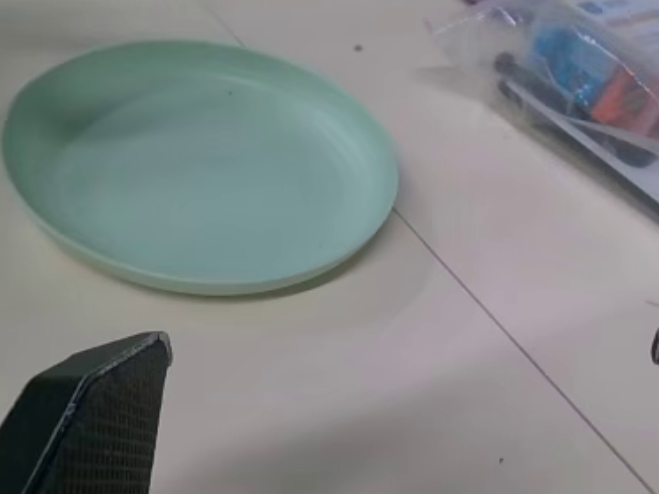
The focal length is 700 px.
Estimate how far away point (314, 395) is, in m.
0.285
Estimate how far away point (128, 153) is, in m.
0.360
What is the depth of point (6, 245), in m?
0.298
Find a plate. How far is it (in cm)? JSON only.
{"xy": [195, 162], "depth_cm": 36.9}
